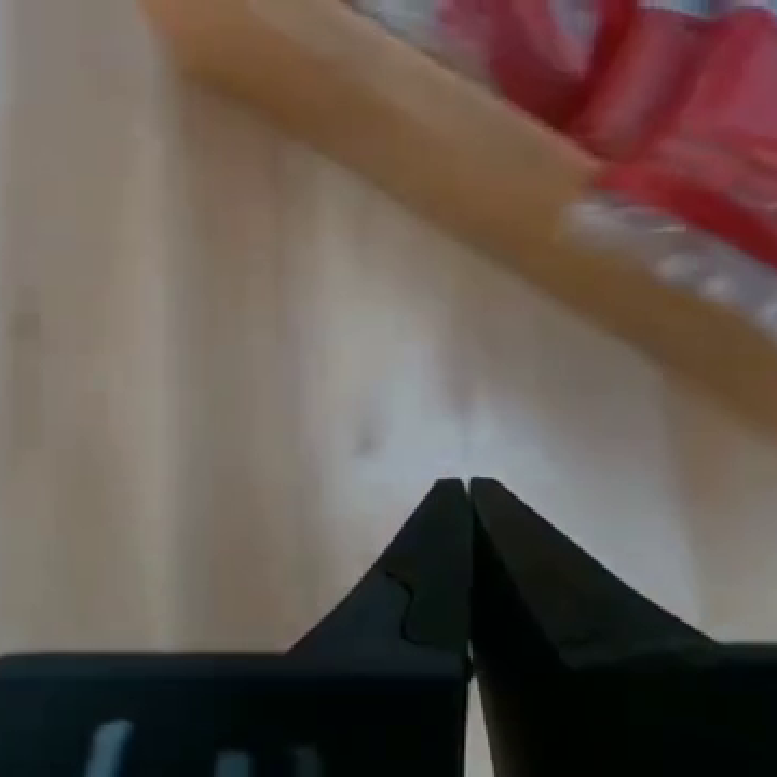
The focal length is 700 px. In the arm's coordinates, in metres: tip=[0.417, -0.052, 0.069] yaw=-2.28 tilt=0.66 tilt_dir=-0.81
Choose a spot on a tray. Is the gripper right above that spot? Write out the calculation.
Tray: at (495, 173)
Where the gripper would land: (404, 550)
Gap right in the image ≈ 0.019 m
Gap up in the image ≈ 0.088 m
Image right, in the arm's axes = (cos(yaw), sin(yaw)) = (cos(-2.28), sin(-2.28)) = (-0.651, -0.759)
Image up, in the arm's axes = (-sin(yaw), cos(yaw)) = (0.759, -0.651)
Move = gap right × image right + gap up × image up = 0.019 × (-0.651, -0.759) + 0.088 × (0.759, -0.651) = (0.054, -0.072) m
Target = tip + move = (0.417, -0.052) + (0.054, -0.072) = (0.471, -0.124) m
Length of the move = √(0.054² + (-0.072)²) = 0.090 m
Lined up (within 0.02 m)? 0.090 ≥ 0.02, so no
